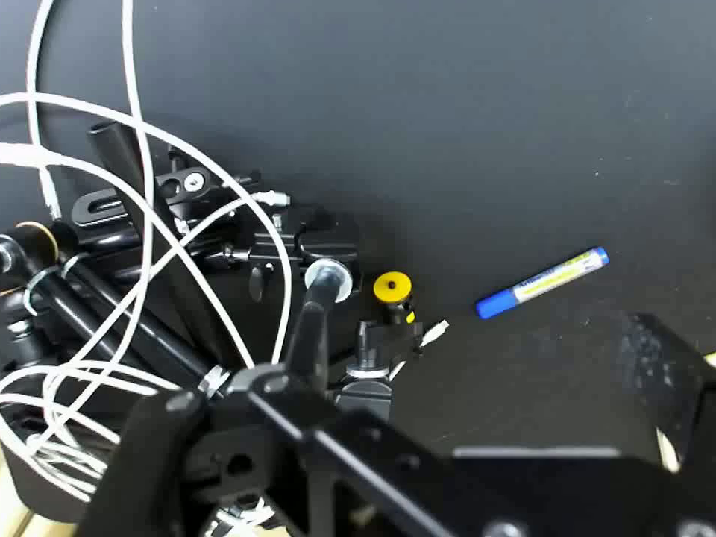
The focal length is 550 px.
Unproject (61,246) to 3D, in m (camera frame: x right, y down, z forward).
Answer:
(-0.239, -0.018, 0.449)

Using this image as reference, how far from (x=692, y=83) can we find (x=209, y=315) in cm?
43.8

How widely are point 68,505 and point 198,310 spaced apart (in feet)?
1.31

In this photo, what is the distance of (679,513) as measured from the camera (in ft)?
0.23

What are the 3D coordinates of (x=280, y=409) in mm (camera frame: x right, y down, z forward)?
(-15, 28, 107)

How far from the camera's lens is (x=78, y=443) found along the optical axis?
0.49m

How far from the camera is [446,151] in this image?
1.537 ft

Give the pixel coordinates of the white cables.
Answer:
[147, 173]

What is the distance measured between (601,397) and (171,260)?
48.1 centimetres

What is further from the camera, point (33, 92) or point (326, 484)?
point (33, 92)

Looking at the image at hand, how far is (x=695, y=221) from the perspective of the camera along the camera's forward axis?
505 millimetres

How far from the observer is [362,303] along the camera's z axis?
0.54m

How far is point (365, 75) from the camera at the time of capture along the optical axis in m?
0.44

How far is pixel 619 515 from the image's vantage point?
8.2 centimetres

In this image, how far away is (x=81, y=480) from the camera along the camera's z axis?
22.61 inches

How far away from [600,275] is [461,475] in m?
0.51

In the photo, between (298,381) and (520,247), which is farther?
(520,247)
